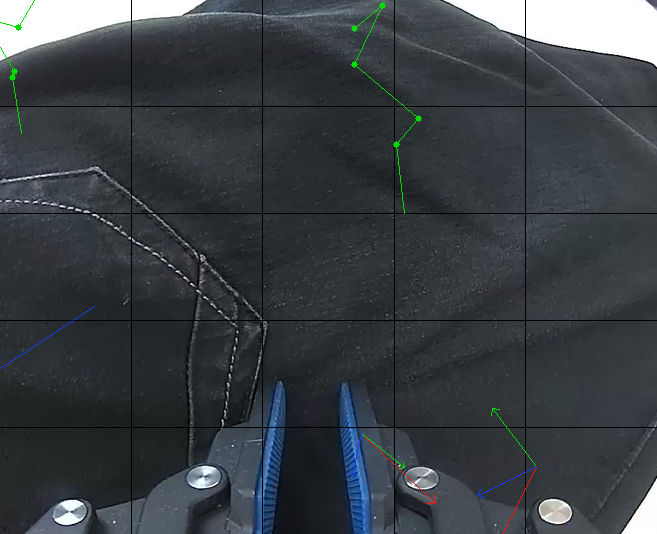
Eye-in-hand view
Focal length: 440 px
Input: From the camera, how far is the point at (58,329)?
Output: 0.107 metres
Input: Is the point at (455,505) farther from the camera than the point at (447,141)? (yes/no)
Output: No
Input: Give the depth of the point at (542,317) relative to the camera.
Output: 0.172 metres
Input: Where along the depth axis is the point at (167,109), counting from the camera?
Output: 0.145 metres
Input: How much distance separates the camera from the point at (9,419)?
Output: 0.094 metres
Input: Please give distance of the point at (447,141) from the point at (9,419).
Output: 0.191 metres
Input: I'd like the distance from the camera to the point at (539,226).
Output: 0.180 metres
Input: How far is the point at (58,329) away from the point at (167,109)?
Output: 0.085 metres
